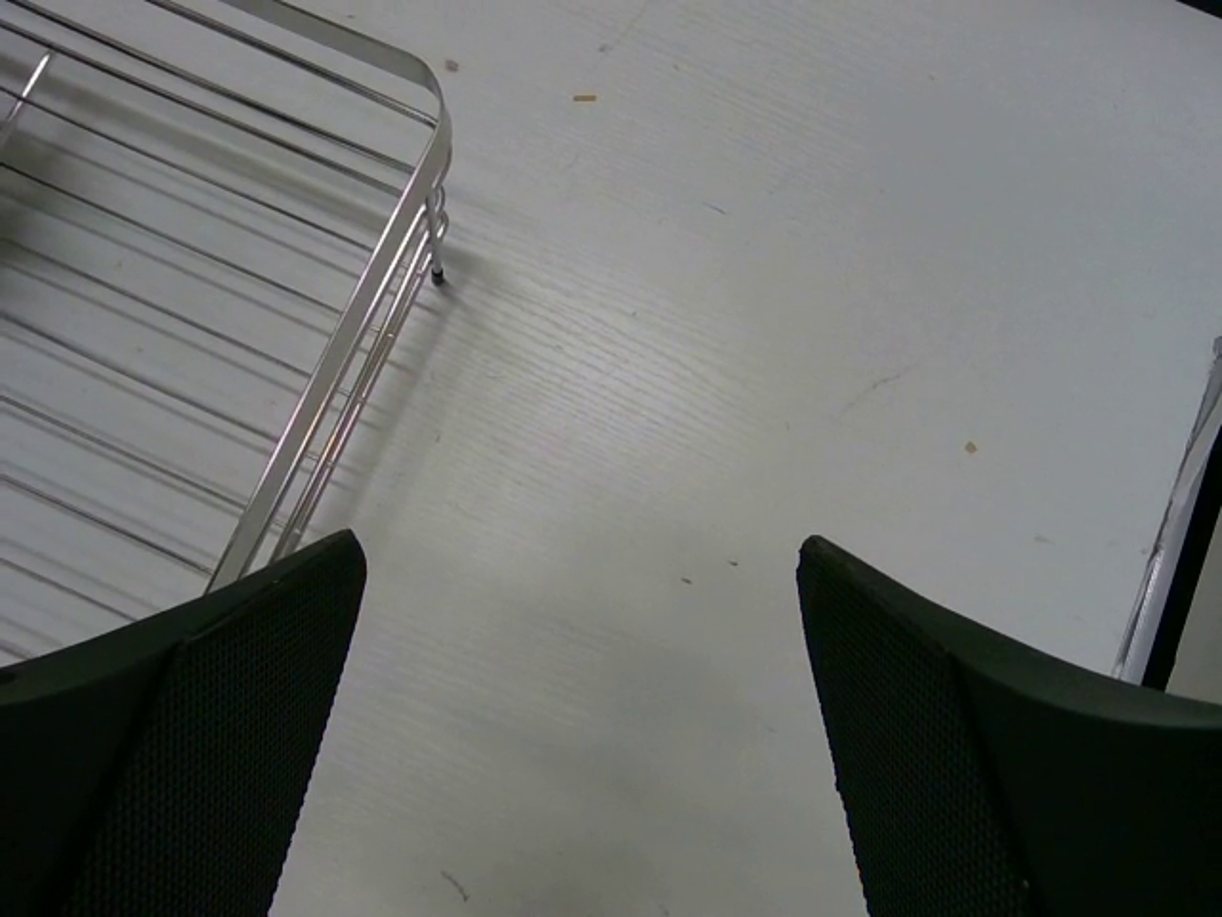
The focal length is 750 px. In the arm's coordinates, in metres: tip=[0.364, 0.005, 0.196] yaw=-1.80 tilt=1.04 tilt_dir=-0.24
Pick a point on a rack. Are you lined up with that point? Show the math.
Rack: at (222, 167)
Going straight down, the gripper lands at: (589, 570)
Gap right in the picture ≈ -0.176 m
Gap up in the picture ≈ 0.187 m
Picture right, in the arm's axes = (cos(yaw), sin(yaw)) = (cos(-1.80), sin(-1.80)) = (-0.227, -0.974)
Picture up, in the arm's axes = (-sin(yaw), cos(yaw)) = (0.974, -0.227)
Move = gap right × picture right + gap up × picture up = -0.176 × (-0.227, -0.974) + 0.187 × (0.974, -0.227) = (0.222, 0.129) m
New position = tip + move = (0.364, 0.005) + (0.222, 0.129) = (0.586, 0.134) m
Length of the move = √(0.222² + 0.129²) = 0.257 m
Lined up (within 0.02 m)? 0.257 ≥ 0.02, so no
